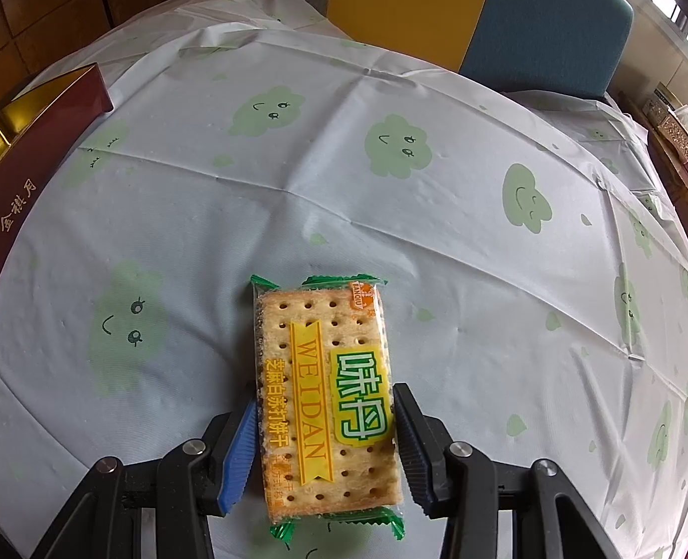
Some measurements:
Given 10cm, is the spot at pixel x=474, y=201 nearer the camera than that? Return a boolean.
false
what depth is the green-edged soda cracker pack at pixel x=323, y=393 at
I'd say 10cm.
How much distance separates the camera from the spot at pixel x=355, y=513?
Estimated at 8cm.
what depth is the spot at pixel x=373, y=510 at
I'd say 8cm.
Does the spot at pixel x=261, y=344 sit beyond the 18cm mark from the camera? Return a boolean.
false
